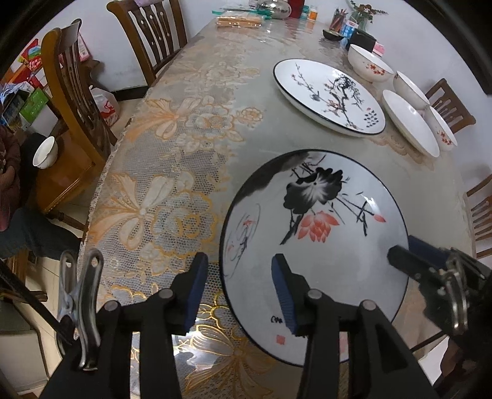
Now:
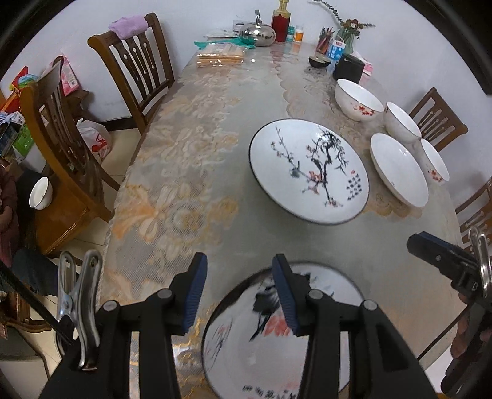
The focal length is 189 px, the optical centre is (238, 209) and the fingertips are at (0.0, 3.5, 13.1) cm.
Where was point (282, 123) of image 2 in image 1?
[301, 61]
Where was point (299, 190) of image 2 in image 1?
[321, 110]
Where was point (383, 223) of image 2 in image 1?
[400, 159]
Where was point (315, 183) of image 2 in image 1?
[335, 108]
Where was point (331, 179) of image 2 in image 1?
[349, 110]
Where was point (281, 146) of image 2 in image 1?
[301, 79]
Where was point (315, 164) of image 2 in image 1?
[333, 96]
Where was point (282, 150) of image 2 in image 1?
[302, 82]
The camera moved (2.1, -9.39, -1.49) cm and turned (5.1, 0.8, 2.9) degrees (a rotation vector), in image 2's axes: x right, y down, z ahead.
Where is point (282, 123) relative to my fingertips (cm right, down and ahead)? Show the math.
Same point in image 1: (301, 61)
Lens distortion: too large to triangulate
Estimated depth ≈ 26.5 cm
Right of the camera ≈ 6.8 cm
Down from the camera ≈ -13.4 cm
Offset = (right, down, depth) − fingertips = (6.8, -13.4, 26.5) − (0.0, 3.5, 13.1) = (6.8, -16.9, 13.4) cm
Would closing now pinch that exact spot? no
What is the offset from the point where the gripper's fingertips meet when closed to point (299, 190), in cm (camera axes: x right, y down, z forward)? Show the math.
Same point in image 1: (321, 110)
Lens distortion: too large to triangulate
Estimated depth ≈ 23.7 cm
Right of the camera ≈ 8.1 cm
Down from the camera ≈ -2.5 cm
Offset = (right, down, depth) − fingertips = (8.1, -2.5, 23.7) − (0.0, 3.5, 13.1) = (8.1, -6.0, 10.6) cm
Would closing now pinch that exact spot? no
